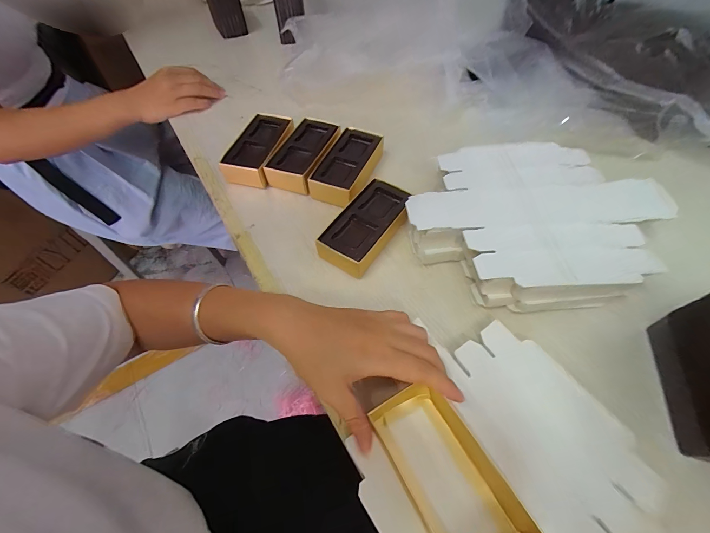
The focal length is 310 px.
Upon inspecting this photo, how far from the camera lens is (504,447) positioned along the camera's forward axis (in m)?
0.24

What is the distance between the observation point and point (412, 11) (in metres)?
0.47

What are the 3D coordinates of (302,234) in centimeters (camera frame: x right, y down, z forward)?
(-6.1, -3.7, 36.1)

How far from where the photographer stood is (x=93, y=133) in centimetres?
48.6

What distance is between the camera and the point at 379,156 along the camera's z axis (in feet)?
1.39

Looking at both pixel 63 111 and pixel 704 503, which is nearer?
pixel 704 503

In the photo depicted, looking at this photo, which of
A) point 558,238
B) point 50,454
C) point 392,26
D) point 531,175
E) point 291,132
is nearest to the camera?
point 50,454

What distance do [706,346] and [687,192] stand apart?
28.1cm

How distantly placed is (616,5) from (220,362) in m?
1.19

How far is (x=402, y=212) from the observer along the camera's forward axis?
0.34 m

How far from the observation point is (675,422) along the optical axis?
0.826 ft

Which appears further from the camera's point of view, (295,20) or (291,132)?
(295,20)

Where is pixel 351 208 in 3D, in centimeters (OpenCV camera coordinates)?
(-0.4, -6.4, 34.3)

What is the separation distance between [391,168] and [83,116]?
459 millimetres

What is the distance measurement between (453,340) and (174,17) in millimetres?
954

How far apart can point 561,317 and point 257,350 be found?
935 mm

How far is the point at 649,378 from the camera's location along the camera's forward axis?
0.27 metres

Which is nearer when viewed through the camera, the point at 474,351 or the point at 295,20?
the point at 474,351

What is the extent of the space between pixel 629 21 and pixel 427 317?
46.3 centimetres

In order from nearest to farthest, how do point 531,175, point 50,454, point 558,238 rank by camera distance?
point 50,454, point 558,238, point 531,175

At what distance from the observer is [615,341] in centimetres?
29.0

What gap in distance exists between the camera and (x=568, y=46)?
0.47 metres

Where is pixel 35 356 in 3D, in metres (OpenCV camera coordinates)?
(-0.222, 0.062, 0.216)
